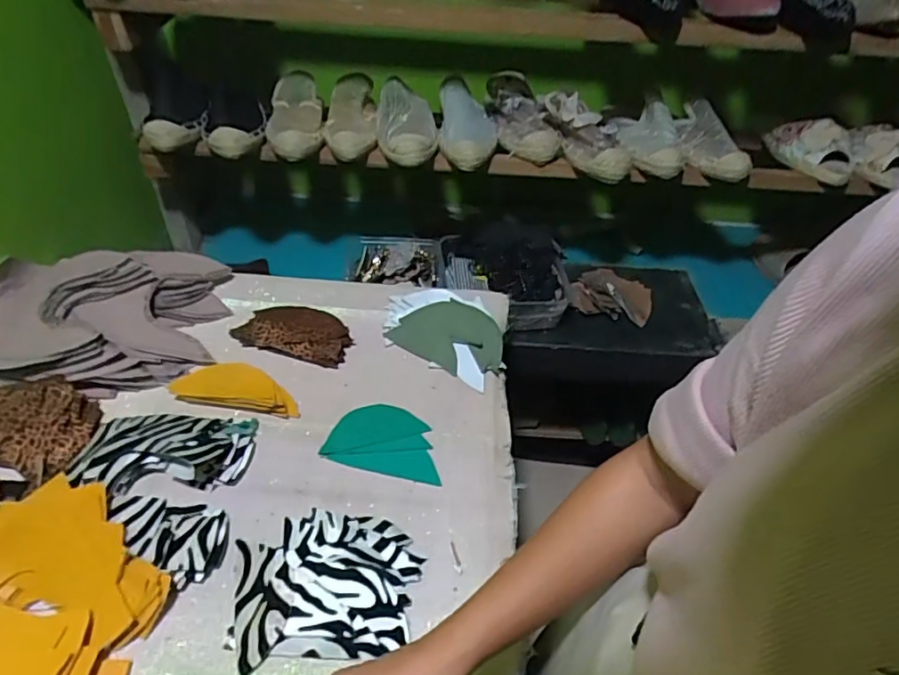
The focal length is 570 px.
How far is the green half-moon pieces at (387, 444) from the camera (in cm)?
61.8
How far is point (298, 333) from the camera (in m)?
0.71
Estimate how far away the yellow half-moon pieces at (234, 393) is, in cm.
63.9
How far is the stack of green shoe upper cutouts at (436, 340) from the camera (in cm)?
71.8
